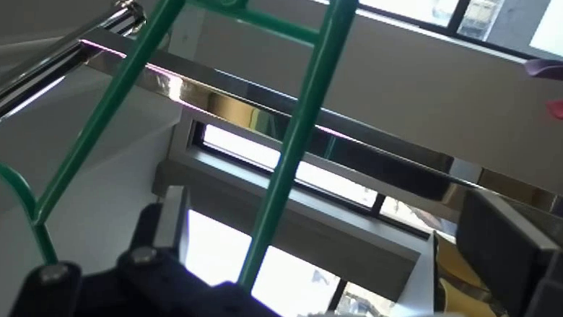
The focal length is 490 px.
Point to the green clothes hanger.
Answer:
(303, 120)

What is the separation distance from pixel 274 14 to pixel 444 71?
121.9cm

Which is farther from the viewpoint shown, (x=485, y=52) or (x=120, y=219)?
(x=120, y=219)

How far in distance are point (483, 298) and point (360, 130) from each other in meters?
2.759

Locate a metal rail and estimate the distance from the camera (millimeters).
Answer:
(11,94), 319 millimeters

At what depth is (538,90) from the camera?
3.263m

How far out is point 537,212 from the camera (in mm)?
322

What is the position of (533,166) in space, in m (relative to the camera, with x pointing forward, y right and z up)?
(3.391, 1.598, -0.047)

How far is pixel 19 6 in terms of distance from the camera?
4.465 feet

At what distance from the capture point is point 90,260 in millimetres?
3534

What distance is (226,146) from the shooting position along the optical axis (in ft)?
14.083

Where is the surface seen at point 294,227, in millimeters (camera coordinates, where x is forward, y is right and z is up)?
(3941, 89, -538)

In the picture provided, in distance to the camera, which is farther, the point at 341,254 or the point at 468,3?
the point at 341,254

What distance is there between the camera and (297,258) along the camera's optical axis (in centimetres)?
398.6

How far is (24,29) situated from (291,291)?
3533 mm

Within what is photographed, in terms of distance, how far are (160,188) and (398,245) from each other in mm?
1978

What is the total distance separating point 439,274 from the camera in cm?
284.1

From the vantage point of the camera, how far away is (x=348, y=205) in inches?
162.45

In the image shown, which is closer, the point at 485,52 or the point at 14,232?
the point at 14,232
